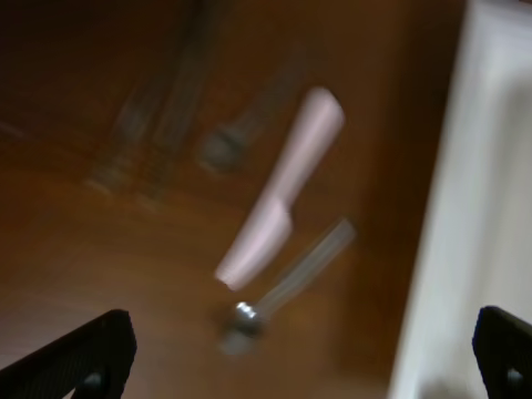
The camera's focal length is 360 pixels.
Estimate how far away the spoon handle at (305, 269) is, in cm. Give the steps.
Physical span ≈ 10.3 cm
Edges: (260, 315), (350, 225)
Span in the image = √((350 - 260)² + (315 - 225)²) = 127 px
Distance from the camera = focal length × physical span / span in the image = 360 × 10.3 / 127 = 29.2 cm
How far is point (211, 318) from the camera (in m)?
0.289
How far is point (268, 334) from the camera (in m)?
0.290
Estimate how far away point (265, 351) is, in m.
0.289
